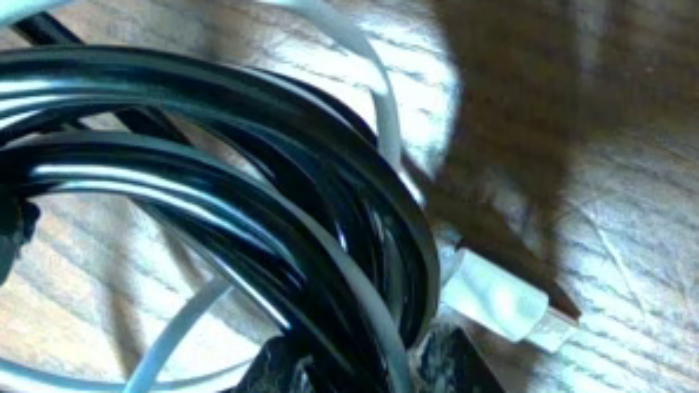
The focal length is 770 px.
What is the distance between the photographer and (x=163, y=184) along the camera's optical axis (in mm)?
87

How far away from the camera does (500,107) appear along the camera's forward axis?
120mm

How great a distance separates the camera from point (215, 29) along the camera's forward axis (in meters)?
0.14

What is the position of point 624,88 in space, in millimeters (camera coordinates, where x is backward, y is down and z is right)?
(-112, -16, 41)

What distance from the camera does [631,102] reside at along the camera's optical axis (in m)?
0.11

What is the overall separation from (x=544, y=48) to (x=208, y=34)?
0.06 m

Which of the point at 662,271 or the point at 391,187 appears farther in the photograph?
the point at 662,271

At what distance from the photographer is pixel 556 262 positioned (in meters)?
0.13

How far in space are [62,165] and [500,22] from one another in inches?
2.66

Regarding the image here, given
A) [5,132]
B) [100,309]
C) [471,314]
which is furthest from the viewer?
[100,309]

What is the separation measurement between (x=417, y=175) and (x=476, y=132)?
0.042 feet

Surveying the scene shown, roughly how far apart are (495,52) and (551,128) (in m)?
0.01

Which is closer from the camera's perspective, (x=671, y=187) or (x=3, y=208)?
(x=3, y=208)

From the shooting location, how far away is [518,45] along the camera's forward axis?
0.12 metres

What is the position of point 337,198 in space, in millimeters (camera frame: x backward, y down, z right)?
(-96, 0, -1)

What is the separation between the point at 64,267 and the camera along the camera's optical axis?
169 millimetres

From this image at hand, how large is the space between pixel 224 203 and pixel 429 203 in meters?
0.05

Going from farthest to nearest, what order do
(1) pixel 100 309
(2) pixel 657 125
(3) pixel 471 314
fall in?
(1) pixel 100 309 > (3) pixel 471 314 > (2) pixel 657 125

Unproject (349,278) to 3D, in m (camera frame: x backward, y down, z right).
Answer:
(-0.093, 0.010, 0.000)

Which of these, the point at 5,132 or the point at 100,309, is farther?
the point at 100,309

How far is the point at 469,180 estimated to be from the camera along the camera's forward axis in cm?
12.6

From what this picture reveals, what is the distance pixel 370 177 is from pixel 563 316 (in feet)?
0.18

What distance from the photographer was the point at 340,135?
0.09 m
